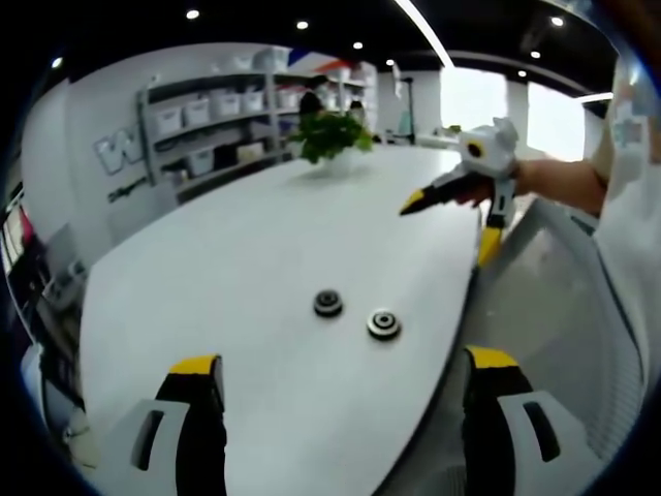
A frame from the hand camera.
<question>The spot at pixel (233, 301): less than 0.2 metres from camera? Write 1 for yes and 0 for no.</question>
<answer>0</answer>
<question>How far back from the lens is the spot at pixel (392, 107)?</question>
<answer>The depth is 4.212 metres.</answer>
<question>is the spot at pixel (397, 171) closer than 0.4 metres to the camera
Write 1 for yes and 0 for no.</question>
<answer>0</answer>
